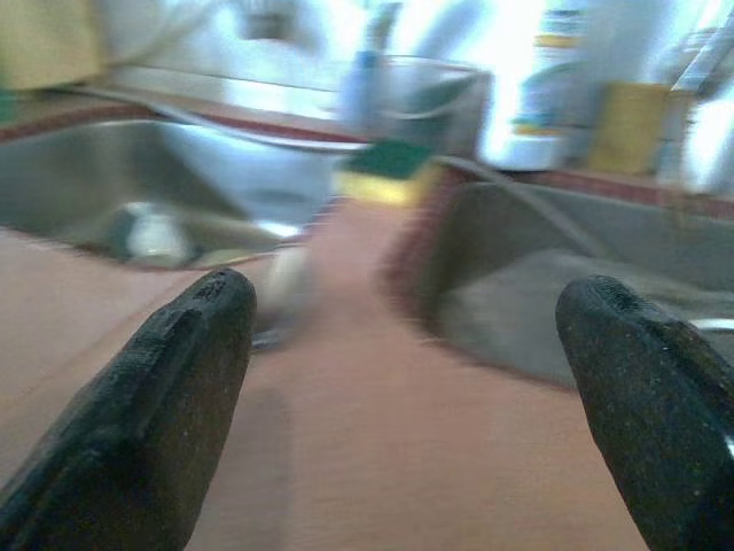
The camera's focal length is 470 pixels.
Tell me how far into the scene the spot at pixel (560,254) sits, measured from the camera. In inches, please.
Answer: 17.2
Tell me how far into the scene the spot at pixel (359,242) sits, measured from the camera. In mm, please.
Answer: 321
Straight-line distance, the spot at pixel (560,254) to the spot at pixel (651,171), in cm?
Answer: 15.7
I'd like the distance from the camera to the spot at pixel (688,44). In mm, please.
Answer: 443
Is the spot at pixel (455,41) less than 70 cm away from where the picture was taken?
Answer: Yes
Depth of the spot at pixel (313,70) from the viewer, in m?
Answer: 0.594
